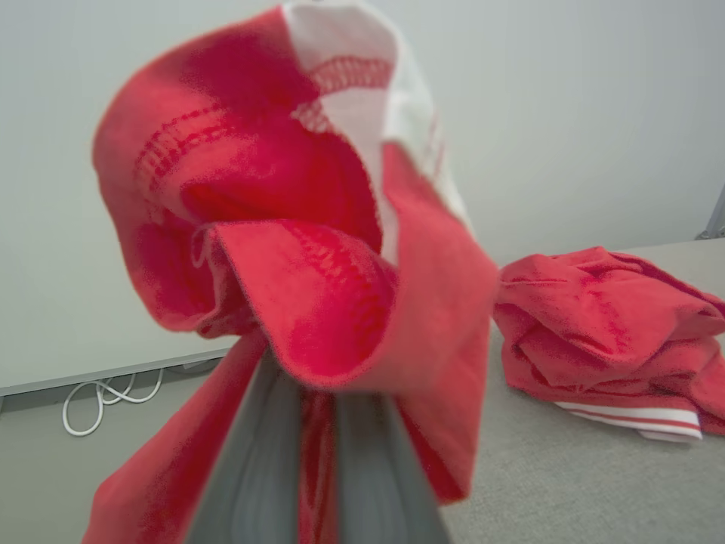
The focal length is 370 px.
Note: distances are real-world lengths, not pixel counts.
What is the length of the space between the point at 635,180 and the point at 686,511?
94.3 centimetres

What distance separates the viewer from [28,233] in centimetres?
54.7

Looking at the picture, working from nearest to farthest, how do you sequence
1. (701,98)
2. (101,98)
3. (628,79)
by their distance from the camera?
(101,98) → (628,79) → (701,98)

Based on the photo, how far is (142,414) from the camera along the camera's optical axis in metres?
0.70

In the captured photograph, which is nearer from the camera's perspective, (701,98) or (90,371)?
(90,371)

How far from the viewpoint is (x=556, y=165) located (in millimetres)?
846

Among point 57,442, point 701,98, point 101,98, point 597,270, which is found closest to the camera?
point 597,270

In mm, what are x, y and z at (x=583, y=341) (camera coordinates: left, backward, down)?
(-126, -225, 40)

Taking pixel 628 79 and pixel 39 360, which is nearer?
pixel 39 360

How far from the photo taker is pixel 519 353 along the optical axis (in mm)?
272

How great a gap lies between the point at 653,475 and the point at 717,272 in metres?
0.36

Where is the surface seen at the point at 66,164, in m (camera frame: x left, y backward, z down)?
(0.469, -0.528, -0.171)

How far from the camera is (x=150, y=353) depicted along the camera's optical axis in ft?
2.36

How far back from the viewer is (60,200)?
544 mm

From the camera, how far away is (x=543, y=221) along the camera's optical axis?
905 mm

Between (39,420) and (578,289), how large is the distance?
947 millimetres

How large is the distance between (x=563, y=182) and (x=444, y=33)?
43.8 cm

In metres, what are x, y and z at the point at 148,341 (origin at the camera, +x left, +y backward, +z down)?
(0.434, -0.704, 0.142)

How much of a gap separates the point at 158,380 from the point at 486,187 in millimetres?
830

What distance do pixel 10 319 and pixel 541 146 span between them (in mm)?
1095

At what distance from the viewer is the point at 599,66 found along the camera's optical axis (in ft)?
2.53

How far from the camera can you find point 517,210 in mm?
866
